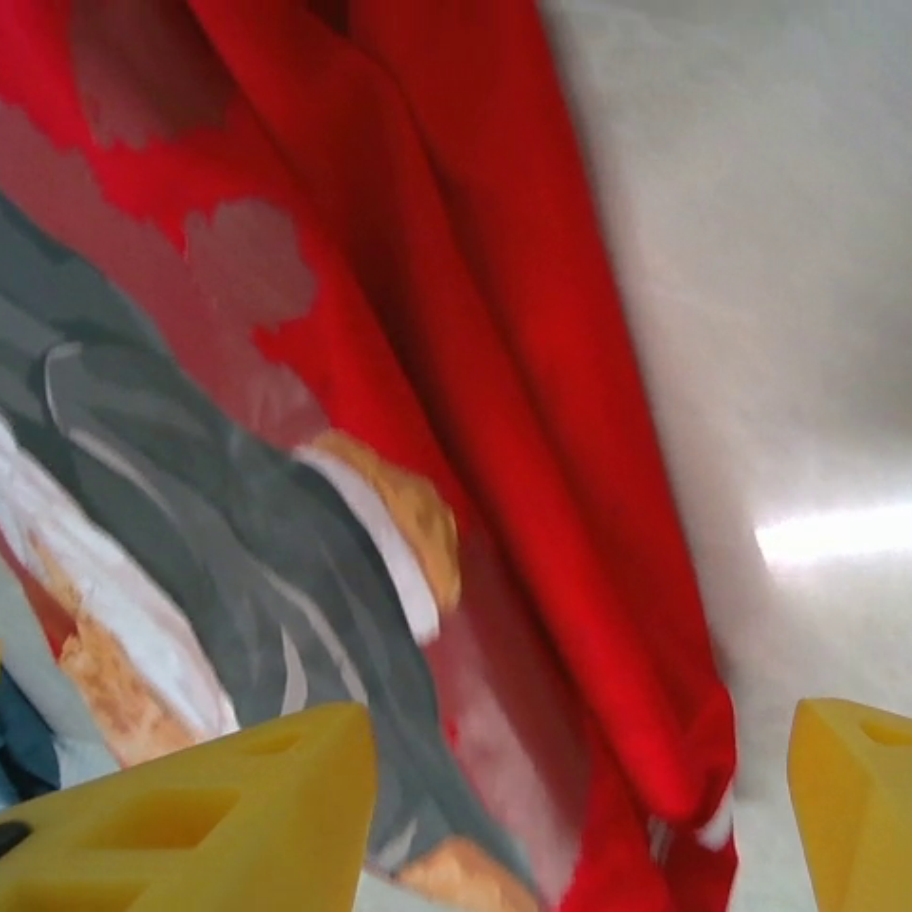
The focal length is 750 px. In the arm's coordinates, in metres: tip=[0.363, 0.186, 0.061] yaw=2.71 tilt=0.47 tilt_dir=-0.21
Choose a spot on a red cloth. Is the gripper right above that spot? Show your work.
Red cloth: at (405, 128)
Where the gripper would land: (704, 521)
Gap right in the image ≈ -0.040 m
Gap up in the image ≈ 0.064 m
Image right, in the arm's axes = (cos(yaw), sin(yaw)) = (cos(2.71), sin(2.71)) = (-0.908, 0.418)
Image up, in the arm's axes = (-sin(yaw), cos(yaw)) = (-0.418, -0.908)
Move = gap right * image right + gap up * image up = -0.040 * (-0.908, 0.418) + 0.064 * (-0.418, -0.908) = (0.010, -0.075) m
Goal = tip + move = (0.363, 0.186) + (0.010, -0.075) = (0.373, 0.111) m
Length of the move = sqrt(0.010^2 + (-0.075)^2) = 0.076 m
Lined up (within 0.02 m)? 0.076 >= 0.02, so no
